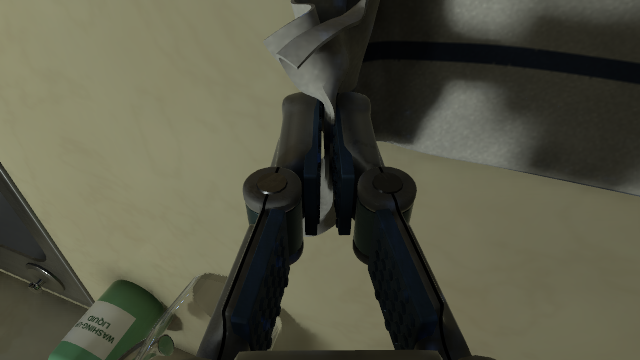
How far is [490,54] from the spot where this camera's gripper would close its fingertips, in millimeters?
95

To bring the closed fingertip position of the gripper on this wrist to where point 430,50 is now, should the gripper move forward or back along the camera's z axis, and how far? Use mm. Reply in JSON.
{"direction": "forward", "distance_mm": 51}

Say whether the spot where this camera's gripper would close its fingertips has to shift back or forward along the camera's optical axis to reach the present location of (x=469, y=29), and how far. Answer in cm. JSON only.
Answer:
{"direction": "forward", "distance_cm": 3.9}

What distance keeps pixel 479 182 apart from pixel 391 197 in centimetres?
14.7

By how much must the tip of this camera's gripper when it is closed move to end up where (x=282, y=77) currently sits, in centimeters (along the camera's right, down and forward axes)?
(-2.3, -4.6, 9.3)

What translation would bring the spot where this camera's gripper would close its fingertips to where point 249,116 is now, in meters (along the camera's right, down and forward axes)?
(-0.047, -0.029, 0.122)

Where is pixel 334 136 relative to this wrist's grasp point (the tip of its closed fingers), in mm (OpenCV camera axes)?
(2, -2, -6)

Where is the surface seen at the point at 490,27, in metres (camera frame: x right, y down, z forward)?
(0.072, -0.064, 0.171)

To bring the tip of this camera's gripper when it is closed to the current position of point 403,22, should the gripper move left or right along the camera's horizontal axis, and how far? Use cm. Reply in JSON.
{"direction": "right", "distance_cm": 3.6}

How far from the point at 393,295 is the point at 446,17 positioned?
0.441 feet

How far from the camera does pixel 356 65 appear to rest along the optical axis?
0.151 metres

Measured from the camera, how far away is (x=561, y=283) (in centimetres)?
25.3

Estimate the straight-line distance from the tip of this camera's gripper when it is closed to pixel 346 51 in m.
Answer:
0.031

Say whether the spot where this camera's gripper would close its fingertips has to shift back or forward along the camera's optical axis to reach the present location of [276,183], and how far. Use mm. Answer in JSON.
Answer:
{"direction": "back", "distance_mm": 34}

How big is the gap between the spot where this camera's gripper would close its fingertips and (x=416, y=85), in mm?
86

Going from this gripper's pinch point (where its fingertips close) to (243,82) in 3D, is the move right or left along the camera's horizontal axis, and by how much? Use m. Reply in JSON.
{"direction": "left", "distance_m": 0.048}

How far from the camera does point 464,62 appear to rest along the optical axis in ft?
0.605

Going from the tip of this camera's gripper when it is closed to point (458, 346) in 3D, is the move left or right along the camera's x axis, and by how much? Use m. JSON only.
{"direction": "right", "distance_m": 0.025}

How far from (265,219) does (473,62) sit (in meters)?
0.135

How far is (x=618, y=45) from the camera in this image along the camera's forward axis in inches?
6.21
